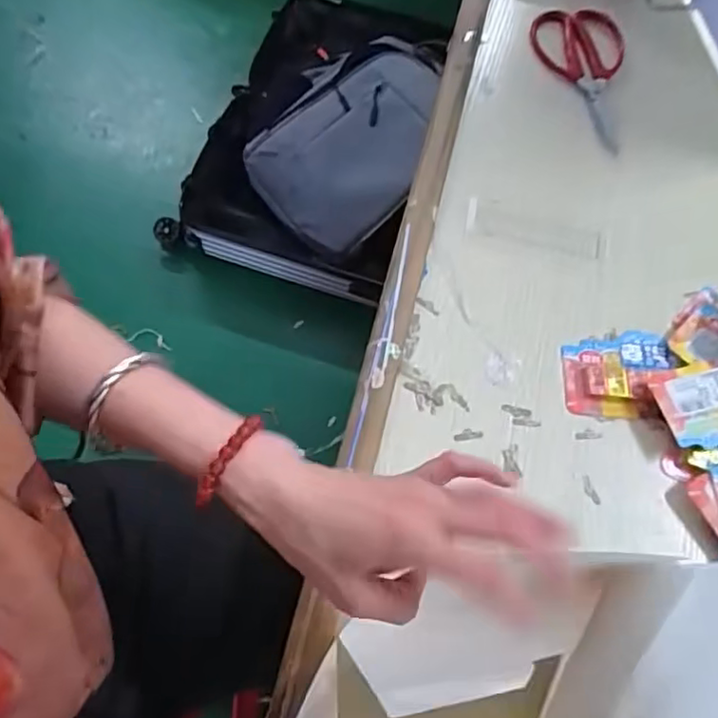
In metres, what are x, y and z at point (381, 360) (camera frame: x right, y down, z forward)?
(0.016, 0.002, 0.485)

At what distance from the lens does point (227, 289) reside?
1.222m

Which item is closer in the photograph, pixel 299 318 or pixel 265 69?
pixel 299 318

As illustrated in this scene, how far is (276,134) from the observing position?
47.53 inches

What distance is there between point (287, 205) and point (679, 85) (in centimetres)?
71.8

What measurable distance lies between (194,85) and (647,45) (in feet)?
3.460

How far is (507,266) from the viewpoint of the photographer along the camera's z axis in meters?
0.559

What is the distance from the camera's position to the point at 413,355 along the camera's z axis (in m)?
0.508

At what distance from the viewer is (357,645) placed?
0.390 m

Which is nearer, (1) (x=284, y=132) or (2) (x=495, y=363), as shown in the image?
(2) (x=495, y=363)

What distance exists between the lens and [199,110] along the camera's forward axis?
144.6cm

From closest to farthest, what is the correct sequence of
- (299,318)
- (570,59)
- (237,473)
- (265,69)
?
(237,473) < (570,59) < (299,318) < (265,69)

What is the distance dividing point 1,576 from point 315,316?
3.226ft

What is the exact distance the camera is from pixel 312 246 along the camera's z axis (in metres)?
1.225

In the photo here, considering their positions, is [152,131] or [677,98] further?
[152,131]

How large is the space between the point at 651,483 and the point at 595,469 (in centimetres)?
4.4

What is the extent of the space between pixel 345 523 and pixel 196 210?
1.068 m

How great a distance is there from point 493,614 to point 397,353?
0.675 ft

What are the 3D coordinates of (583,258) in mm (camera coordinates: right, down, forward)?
(201, -89, 569)

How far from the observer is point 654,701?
33.0 cm

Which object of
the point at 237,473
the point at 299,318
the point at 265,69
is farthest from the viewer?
the point at 265,69

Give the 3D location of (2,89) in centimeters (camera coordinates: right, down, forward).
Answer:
(-84.4, -63.1, 146.8)

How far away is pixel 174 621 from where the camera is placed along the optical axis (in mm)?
467
